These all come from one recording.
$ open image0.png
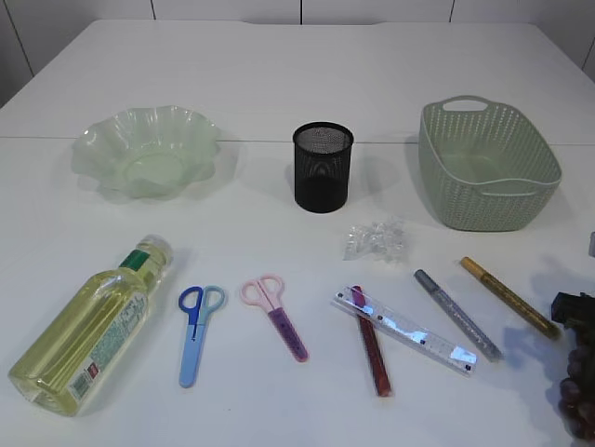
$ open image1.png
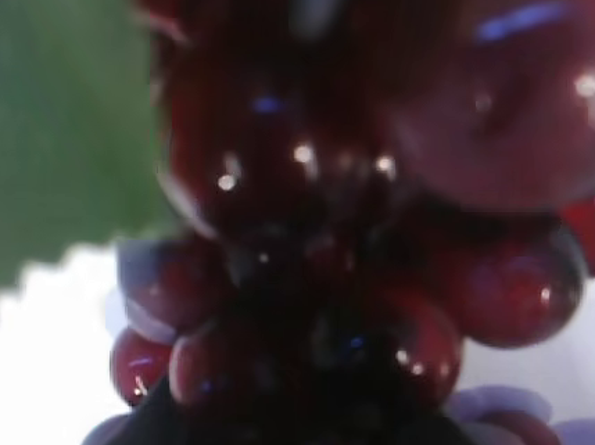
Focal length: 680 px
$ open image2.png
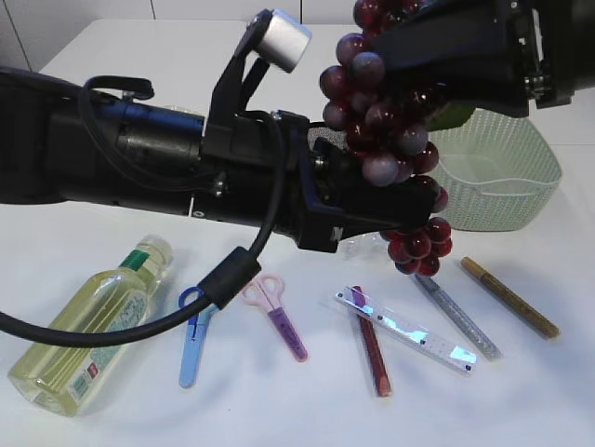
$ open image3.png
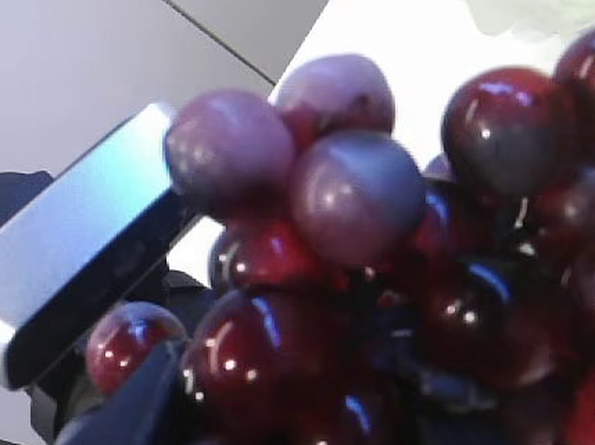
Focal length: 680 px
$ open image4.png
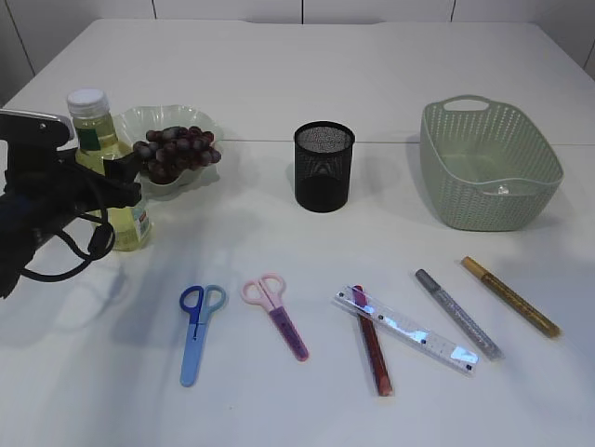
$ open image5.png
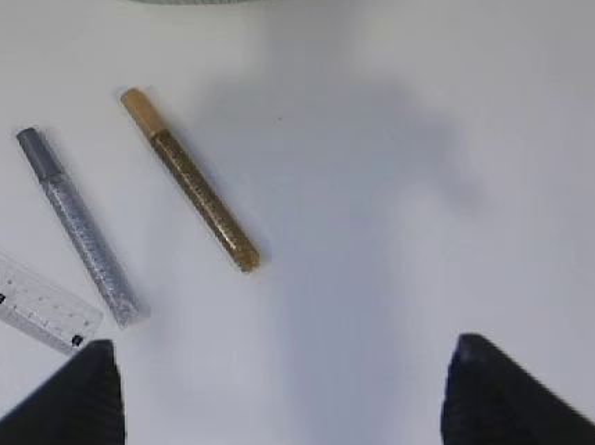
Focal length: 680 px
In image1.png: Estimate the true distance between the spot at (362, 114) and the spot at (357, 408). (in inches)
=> Around 1.5 in.
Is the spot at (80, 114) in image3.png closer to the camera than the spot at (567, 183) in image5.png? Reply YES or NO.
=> NO.
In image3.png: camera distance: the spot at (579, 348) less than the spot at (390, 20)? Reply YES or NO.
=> YES.
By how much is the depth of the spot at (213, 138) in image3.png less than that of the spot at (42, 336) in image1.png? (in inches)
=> 2.0 in.
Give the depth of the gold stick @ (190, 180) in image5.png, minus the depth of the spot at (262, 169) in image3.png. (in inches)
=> 11.7 in.
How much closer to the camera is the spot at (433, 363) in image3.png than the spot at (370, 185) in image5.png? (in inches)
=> 12.3 in.
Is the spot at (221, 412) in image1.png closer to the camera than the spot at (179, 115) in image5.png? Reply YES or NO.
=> YES.
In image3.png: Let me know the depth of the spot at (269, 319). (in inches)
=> Around 3.6 in.
